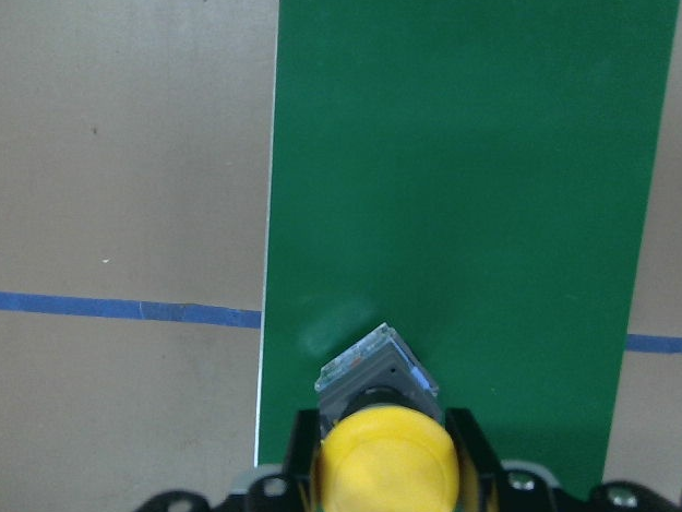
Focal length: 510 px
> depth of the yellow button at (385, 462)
about 0.132 m
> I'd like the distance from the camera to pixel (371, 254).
about 0.201 m
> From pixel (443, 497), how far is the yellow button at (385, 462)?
about 0.017 m
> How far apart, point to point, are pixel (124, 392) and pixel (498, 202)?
about 0.222 m
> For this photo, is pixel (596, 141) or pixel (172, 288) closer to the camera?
pixel (596, 141)
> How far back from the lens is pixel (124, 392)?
about 0.282 m
